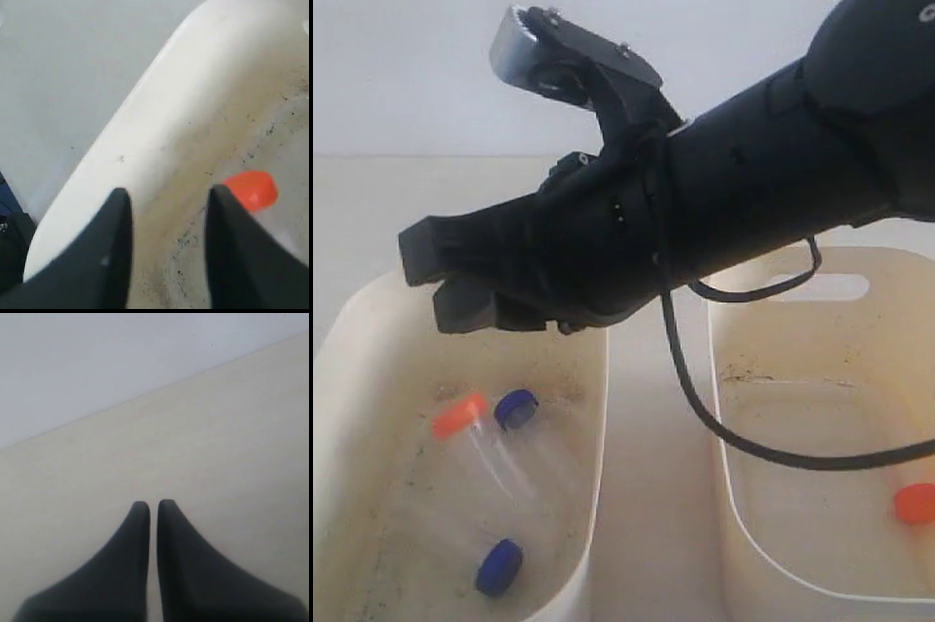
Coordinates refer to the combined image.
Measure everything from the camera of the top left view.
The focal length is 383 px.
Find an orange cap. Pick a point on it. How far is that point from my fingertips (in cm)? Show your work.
Where the fingertips would meet: pixel (167, 214), depth ≈ 12.0 cm
Orange cap: pixel (252, 190), depth ≈ 30.6 cm
Ahead = object depth - fingertip depth = 30.6 - 12.0 = 18.6 cm
Right of the fingertips ≈ 6.7 cm
Down from the fingertips ≈ 3.0 cm
Straight-line distance = √(ahead² + right² + down²) = √(18.6² + 6.7² + 3.0²) = 20.0 cm
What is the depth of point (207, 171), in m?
0.33
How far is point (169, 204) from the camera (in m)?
0.32
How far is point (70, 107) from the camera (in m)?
0.48
